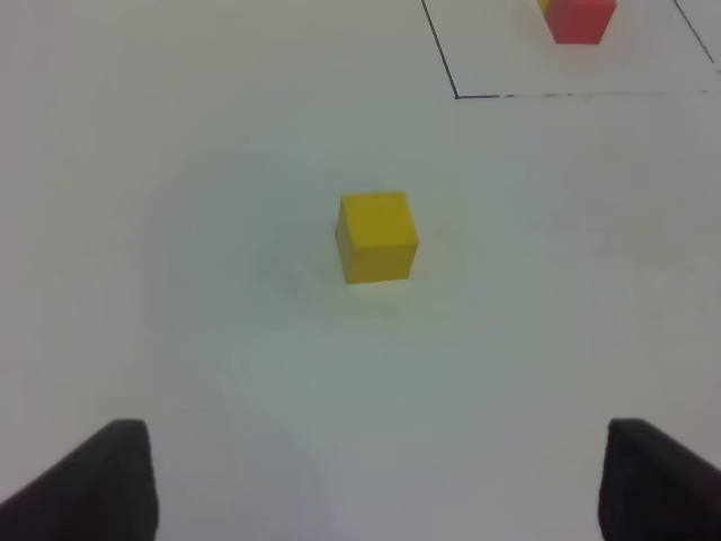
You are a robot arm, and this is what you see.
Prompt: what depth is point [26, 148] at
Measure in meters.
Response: 0.459 meters

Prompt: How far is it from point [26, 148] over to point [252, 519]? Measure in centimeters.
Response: 29.5 centimeters

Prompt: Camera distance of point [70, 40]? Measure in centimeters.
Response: 53.2 centimeters

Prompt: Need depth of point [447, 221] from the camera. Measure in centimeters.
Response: 45.9 centimeters

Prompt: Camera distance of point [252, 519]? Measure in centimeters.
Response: 32.8 centimeters

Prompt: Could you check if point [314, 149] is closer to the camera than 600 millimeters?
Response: Yes

